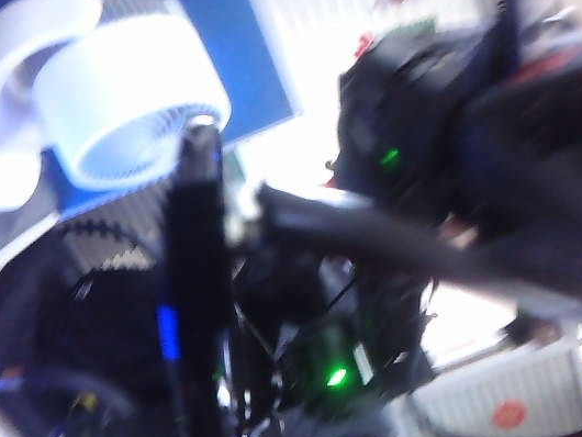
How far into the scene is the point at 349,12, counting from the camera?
195.9cm.

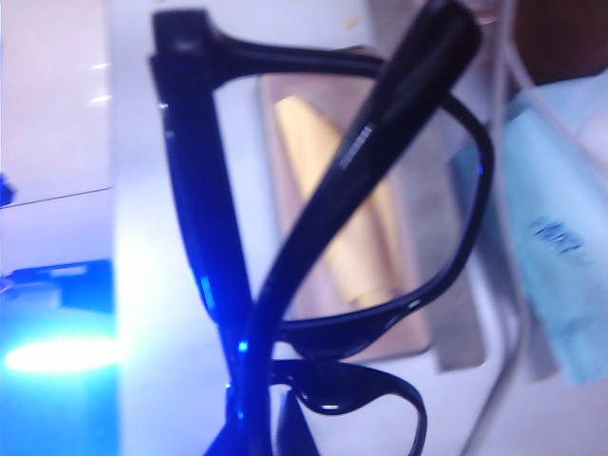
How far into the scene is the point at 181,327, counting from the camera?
22.5cm.

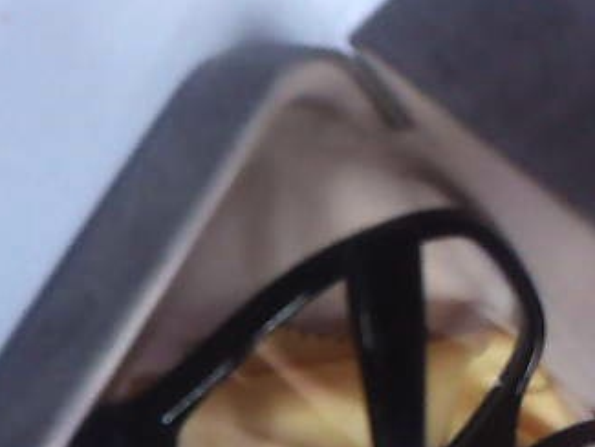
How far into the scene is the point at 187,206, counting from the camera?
9.4cm.

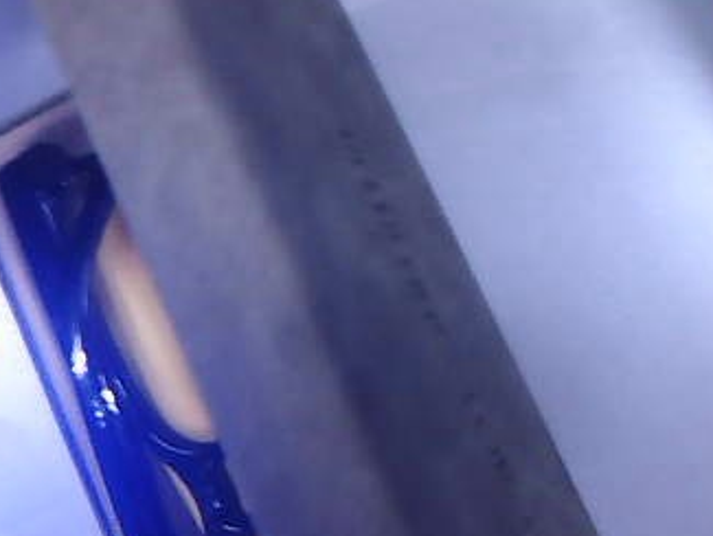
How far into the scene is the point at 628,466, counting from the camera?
18.1cm.

